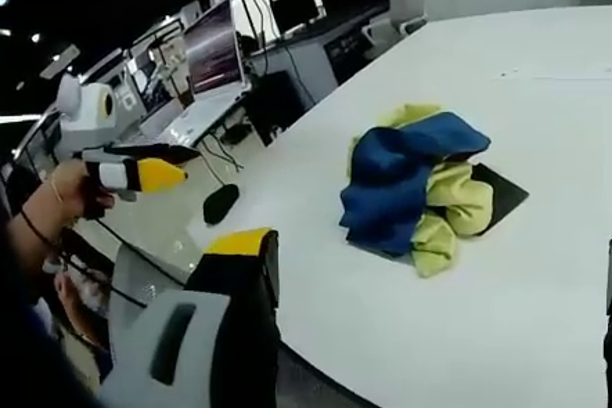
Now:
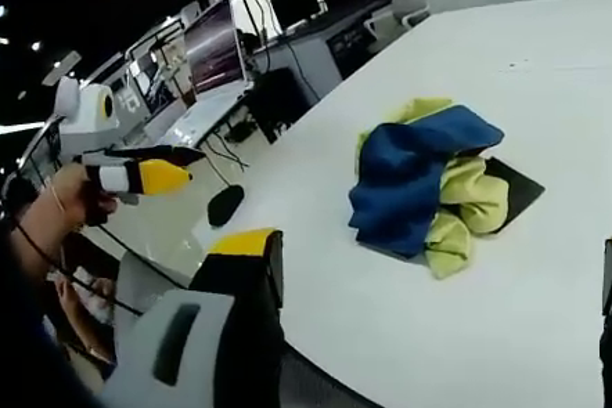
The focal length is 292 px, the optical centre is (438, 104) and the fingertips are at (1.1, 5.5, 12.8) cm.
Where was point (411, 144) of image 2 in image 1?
[401, 148]
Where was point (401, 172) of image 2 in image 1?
[390, 174]
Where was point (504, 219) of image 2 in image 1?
[489, 221]
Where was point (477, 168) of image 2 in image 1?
[463, 172]
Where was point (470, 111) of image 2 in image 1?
[458, 117]
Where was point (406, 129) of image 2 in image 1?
[396, 133]
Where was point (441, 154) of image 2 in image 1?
[428, 158]
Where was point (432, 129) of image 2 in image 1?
[421, 134]
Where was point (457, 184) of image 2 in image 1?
[443, 187]
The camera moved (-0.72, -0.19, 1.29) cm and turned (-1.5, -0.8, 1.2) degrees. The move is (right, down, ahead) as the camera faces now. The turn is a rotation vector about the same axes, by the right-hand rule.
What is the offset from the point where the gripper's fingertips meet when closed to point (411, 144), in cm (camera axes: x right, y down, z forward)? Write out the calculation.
In image 1: (401, 148)
Lens distortion: small
With the camera's turn undone = (401, 148) rotated by (1.5, 0.8, -1.2) degrees = (406, 141)
Disparity in x = 406 - 411 = -5 px, too small to triangulate
Estimated depth ~ 29.5 cm
Right of the camera = (x - centre x) * depth / focal length = (411 - 438) * 29.5 / 292 = -2.7 cm
Down from the camera = (y - centre y) * depth / focal length = (144 - 104) * 29.5 / 292 = 4.0 cm
Offset = (right, down, depth) - fingertips = (-2.7, 4.0, 29.5) - (1.1, 5.5, 12.8) = (-3.8, -1.5, 16.7) cm
If I closed now, would that point be between the fingertips? no
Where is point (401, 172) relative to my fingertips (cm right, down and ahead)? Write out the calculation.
In image 1: (390, 174)
Lens distortion: small
With the camera's turn undone = (390, 174) rotated by (1.5, 0.8, -1.2) degrees = (396, 167)
Disparity in x = 396 - 401 = -5 px, too small to triangulate
Estimated depth ~ 28.7 cm
Right of the camera = (x - centre x) * depth / focal length = (401 - 438) * 28.7 / 292 = -3.6 cm
Down from the camera = (y - centre y) * depth / focal length = (172 - 104) * 28.7 / 292 = 6.7 cm
Offset = (right, down, depth) - fingertips = (-3.6, 6.7, 28.7) - (1.1, 5.5, 12.8) = (-4.7, 1.2, 15.9) cm
If I closed now, would that point be between the fingertips? no
